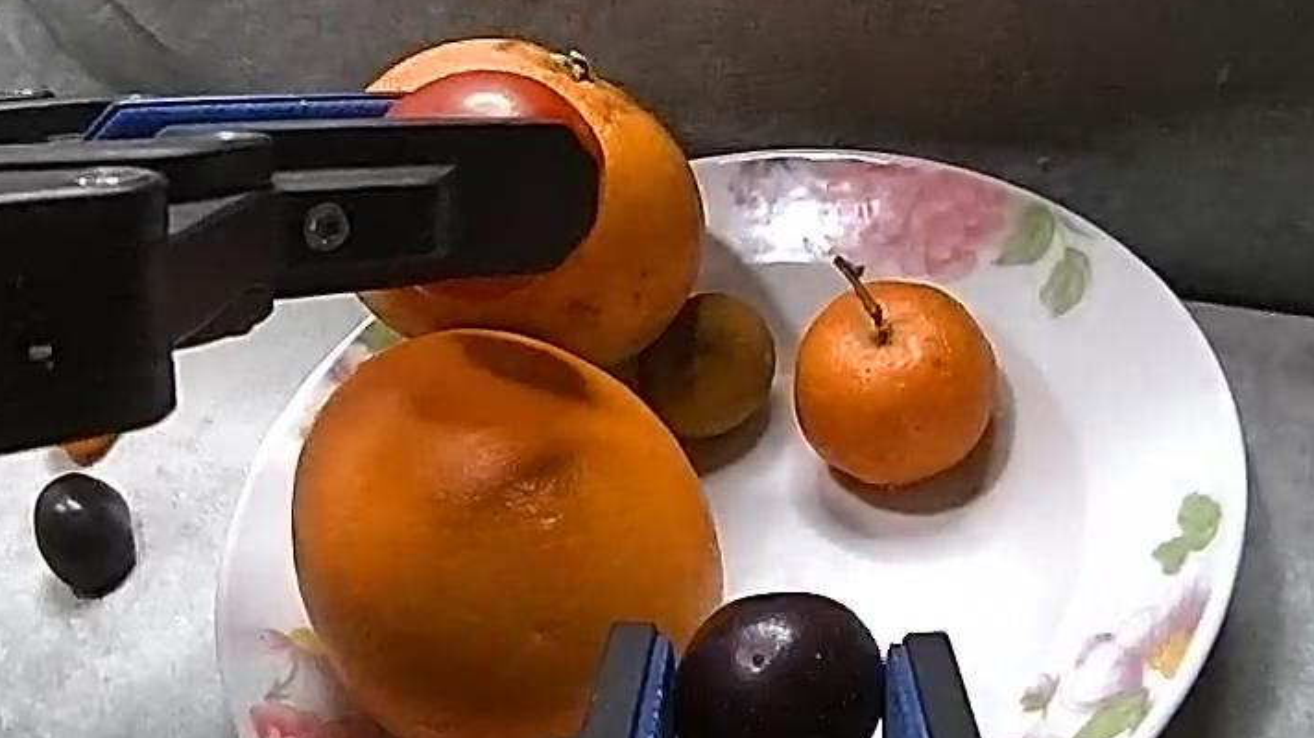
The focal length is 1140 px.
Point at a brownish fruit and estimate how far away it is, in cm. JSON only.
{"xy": [713, 366], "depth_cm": 21.9}
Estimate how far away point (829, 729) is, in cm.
11.3
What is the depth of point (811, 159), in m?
0.249
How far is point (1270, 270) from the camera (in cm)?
23.2
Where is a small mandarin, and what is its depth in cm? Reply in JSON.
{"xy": [897, 384], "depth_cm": 19.7}
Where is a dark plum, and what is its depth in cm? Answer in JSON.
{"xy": [777, 698], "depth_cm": 11.2}
